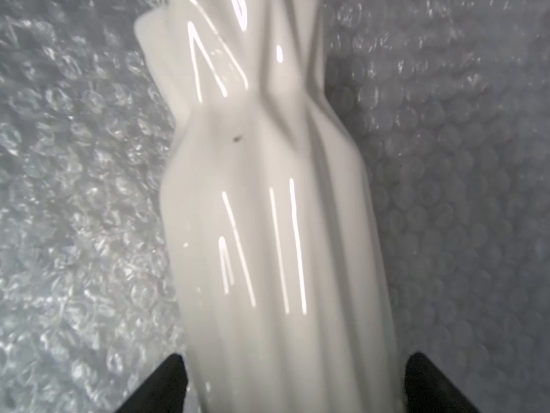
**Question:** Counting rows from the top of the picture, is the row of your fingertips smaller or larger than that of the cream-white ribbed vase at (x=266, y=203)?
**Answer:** larger

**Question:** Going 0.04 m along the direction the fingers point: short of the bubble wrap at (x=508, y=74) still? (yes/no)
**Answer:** yes

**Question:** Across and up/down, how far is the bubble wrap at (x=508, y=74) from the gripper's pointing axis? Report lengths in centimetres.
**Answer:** 9.8 cm right and 7.8 cm up

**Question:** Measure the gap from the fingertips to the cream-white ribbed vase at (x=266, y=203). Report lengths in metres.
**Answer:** approximately 0.060 m

